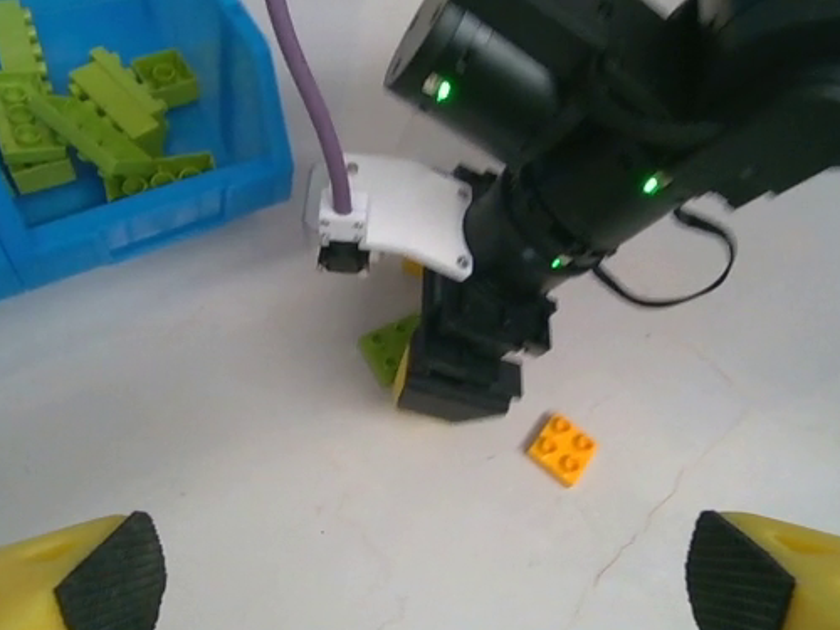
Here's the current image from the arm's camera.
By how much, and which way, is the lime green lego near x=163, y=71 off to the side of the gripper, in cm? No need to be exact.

left: 17

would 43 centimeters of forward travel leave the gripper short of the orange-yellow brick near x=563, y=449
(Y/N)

N.

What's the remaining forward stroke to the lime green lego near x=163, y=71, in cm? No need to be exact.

38

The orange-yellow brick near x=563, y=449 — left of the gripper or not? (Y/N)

N.

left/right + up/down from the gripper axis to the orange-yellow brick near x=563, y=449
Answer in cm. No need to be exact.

right: 8, down: 17

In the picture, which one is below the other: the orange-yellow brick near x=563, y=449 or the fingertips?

The fingertips.

